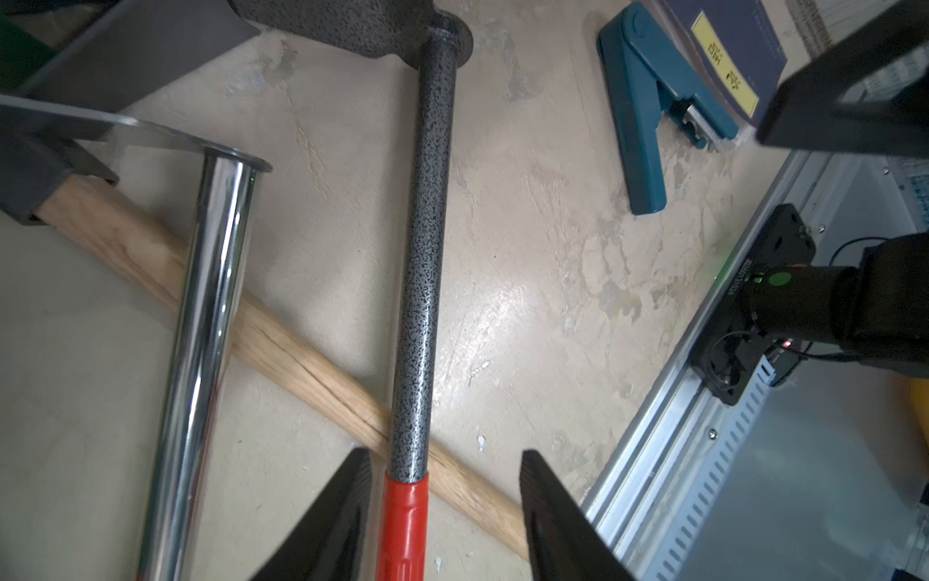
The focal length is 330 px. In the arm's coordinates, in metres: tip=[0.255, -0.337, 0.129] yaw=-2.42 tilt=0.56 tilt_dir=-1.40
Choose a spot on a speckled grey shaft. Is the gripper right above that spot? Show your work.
Speckled grey shaft: pixel (440, 49)
Going straight down, the gripper lands at: (397, 378)
Error right in the image ≈ 0.024 m
Error up in the image ≈ 0.175 m
Image right, in the arm's axes = (cos(yaw), sin(yaw)) = (cos(-2.42), sin(-2.42)) = (-0.751, -0.661)
Image up, in the arm's axes = (-sin(yaw), cos(yaw)) = (0.661, -0.751)
Move = error right × image right + error up × image up = 0.024 × (-0.751, -0.661) + 0.175 × (0.661, -0.751) = (0.098, -0.147) m
Goal = tip + move = (0.255, -0.337) + (0.098, -0.147) = (0.353, -0.484) m
Length of the move = √(0.098² + (-0.147)²) = 0.177 m
Lined up (within 0.02 m)? 0.177 ≥ 0.02, so no
